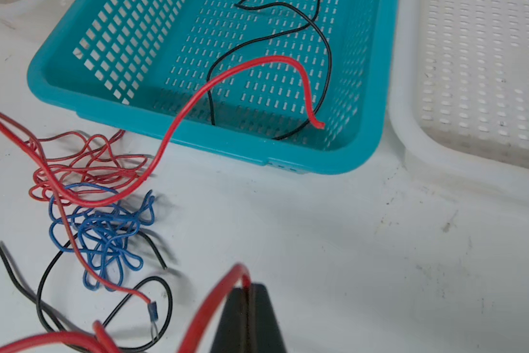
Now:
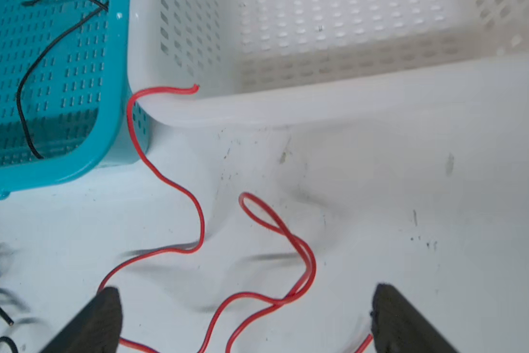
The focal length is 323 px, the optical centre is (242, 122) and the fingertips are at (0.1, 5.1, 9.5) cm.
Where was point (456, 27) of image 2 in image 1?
out of view
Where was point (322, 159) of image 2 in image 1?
[487, 244]
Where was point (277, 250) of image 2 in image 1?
[428, 312]
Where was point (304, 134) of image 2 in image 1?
[471, 213]
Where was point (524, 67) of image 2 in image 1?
out of view
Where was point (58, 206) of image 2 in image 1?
[219, 182]
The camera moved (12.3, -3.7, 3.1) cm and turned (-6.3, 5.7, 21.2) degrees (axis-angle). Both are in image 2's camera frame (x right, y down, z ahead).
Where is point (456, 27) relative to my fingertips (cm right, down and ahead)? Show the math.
In image 1: out of view, so can't triangulate
Depth by eye ≈ 26.0 cm
Right of the camera ≈ 17.2 cm
Down from the camera ≈ -7.1 cm
Offset = (right, down, depth) - fingertips = (17.2, -7.1, 26.0) - (0.1, 5.1, 9.5) = (17.1, -12.2, 16.5) cm
Would closing now pinch that exact spot? no
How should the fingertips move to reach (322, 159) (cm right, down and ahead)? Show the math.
In image 1: (487, 244)
Lens distortion: small
With the camera's turn undone = (487, 244) rotated by (6.3, -5.7, -21.2) degrees = (455, 117)
Disparity in x = 455 - 322 = 133 px
Pixels from centre = 455 - 242 = 213 px
Depth = (focal length · move right - pixels from centre · move ahead) / disparity = (323 · 12.3 - 213 · 3.1) / 133 = (3972.9 - 660.3) / 133 = 3312.6 / 133 = 24.9 cm
Right of the camera ≈ 6.2 cm
Down from the camera ≈ 2.6 cm
Offset = (right, down, depth) - fingertips = (6.2, 2.6, 24.9) - (0.1, 5.1, 9.5) = (6.1, -2.5, 15.4) cm
Would closing now pinch that exact spot? no
